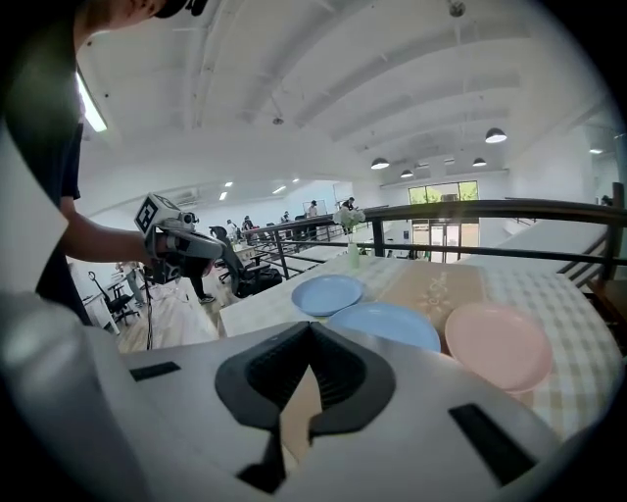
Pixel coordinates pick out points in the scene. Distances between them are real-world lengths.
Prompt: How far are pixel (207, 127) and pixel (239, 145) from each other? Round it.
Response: ~83 cm

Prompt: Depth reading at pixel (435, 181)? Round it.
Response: ~423 cm

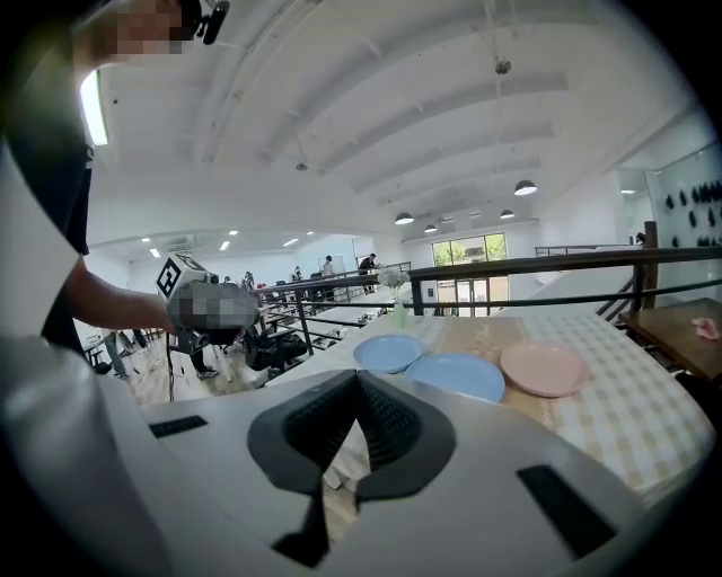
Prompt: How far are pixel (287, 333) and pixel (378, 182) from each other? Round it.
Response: ~433 cm

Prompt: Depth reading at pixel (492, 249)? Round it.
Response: ~473 cm

